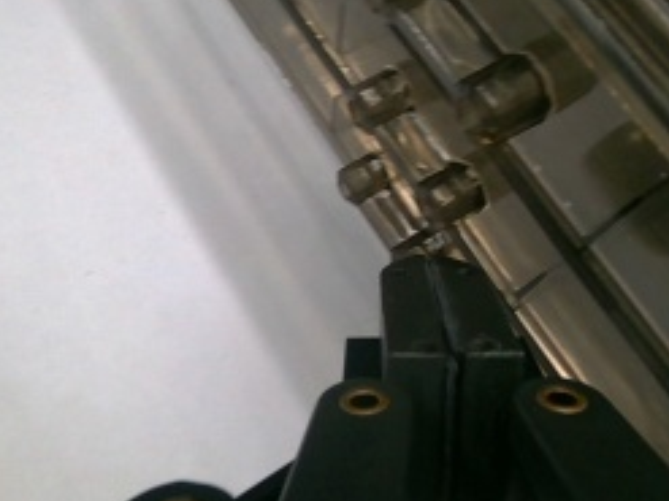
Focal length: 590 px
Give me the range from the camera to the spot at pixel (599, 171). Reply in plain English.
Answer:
Measured from the camera, the spot at pixel (599, 171) is 8.3 centimetres away.
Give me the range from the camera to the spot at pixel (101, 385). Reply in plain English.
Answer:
Measured from the camera, the spot at pixel (101, 385) is 15.4 centimetres away.
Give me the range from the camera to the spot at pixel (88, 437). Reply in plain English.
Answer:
Measured from the camera, the spot at pixel (88, 437) is 15.0 centimetres away.
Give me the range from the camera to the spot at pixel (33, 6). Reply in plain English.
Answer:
Measured from the camera, the spot at pixel (33, 6) is 19.2 centimetres away.
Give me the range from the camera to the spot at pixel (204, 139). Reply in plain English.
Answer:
Measured from the camera, the spot at pixel (204, 139) is 17.9 centimetres away.
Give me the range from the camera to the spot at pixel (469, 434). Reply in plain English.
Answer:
Measured from the camera, the spot at pixel (469, 434) is 7.5 centimetres away.
